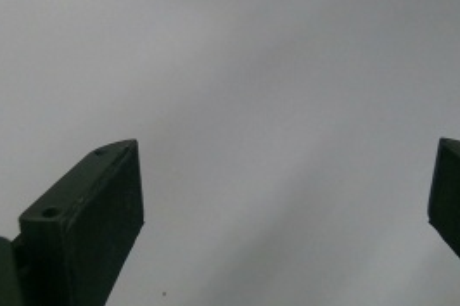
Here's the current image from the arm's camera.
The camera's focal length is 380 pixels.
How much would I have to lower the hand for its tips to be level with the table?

I'd estimate 0.057 m.

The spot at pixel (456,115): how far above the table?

It's 0.000 m up.

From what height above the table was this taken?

It's 0.157 m up.

